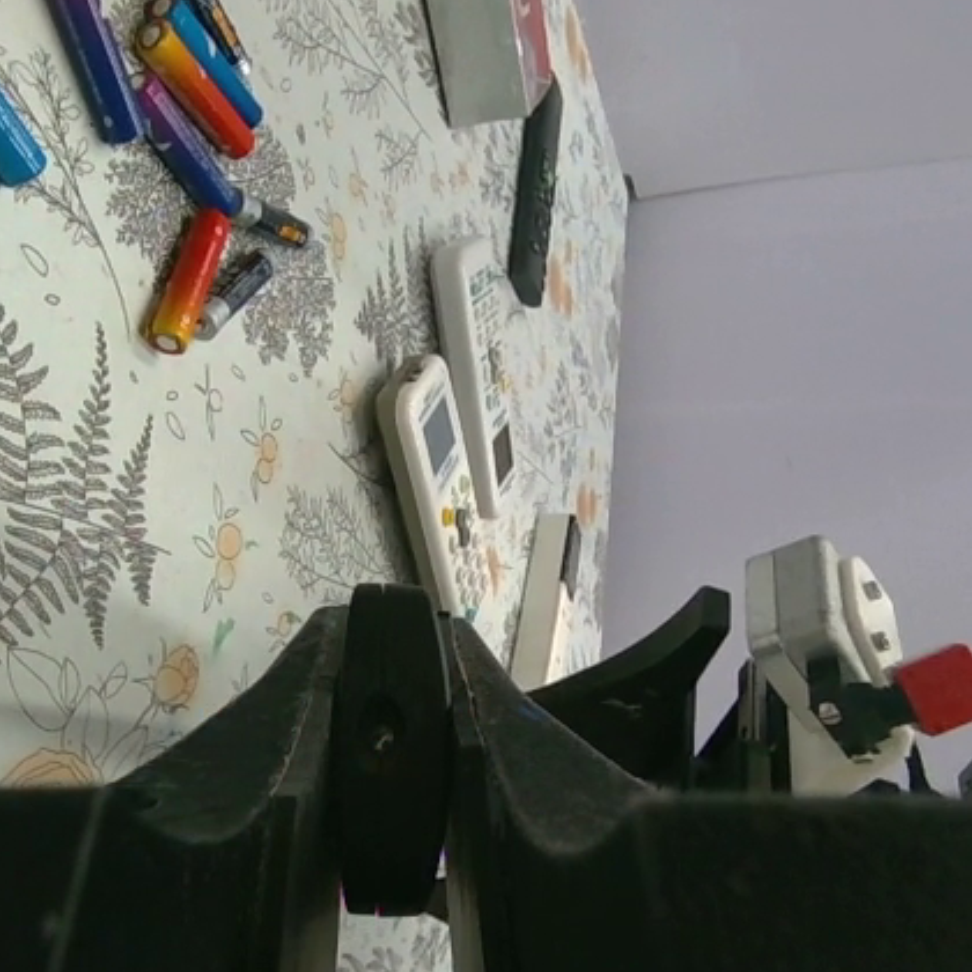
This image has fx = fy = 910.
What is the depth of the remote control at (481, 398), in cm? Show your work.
True span ≈ 13.0 cm
Endpoints: (461, 242), (497, 517)
Span in the image = sqrt((497 - 461)^2 + (517 - 242)^2) = 277 px
Distance from the camera = focal length * true span / span in the image = 910 * 13.0 / 277 = 42.7 cm
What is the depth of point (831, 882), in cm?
3.2
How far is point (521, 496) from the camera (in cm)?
56.2
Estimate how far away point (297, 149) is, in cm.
30.4
